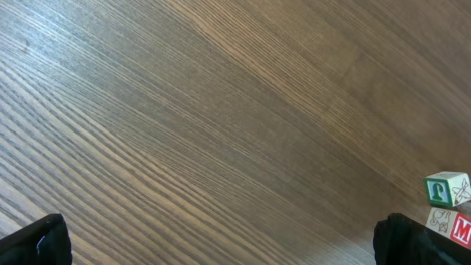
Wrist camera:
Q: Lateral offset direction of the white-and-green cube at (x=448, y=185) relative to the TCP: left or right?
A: right
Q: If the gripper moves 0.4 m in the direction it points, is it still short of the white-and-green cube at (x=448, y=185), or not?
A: no
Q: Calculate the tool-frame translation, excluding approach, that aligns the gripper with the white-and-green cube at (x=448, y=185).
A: 0.236 m to the right, then 0.145 m down
